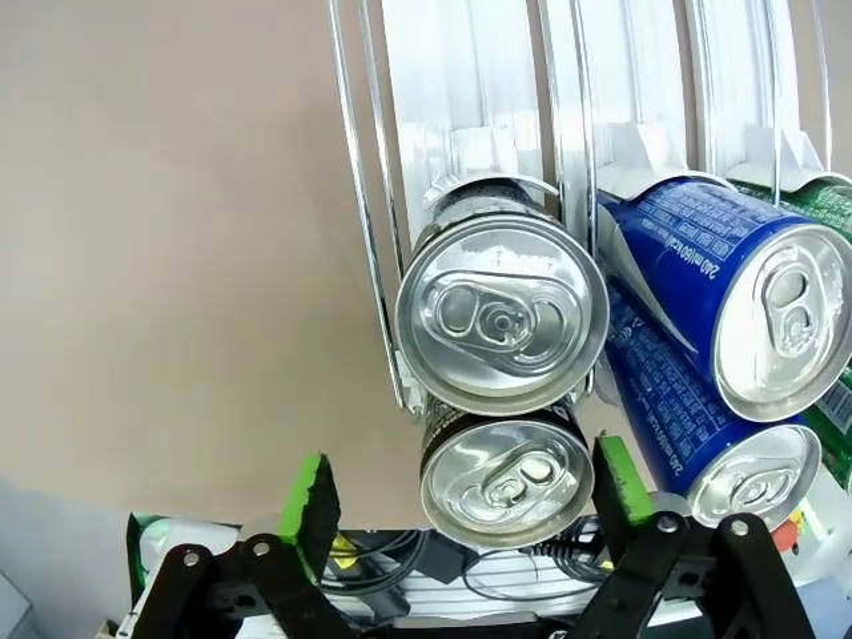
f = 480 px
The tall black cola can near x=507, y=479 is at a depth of 13.5 cm.
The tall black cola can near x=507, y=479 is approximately 5.2 cm in width.
